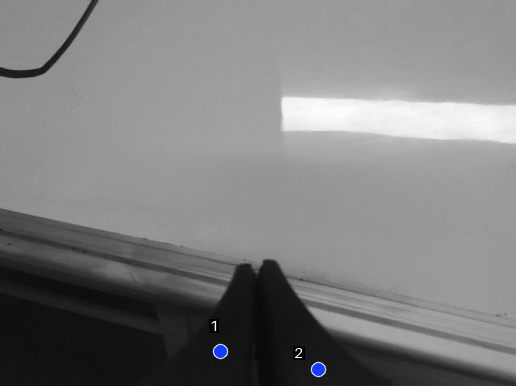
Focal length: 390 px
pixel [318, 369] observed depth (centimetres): 6.6
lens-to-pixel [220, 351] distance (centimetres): 7.1
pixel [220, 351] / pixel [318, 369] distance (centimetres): 1.7
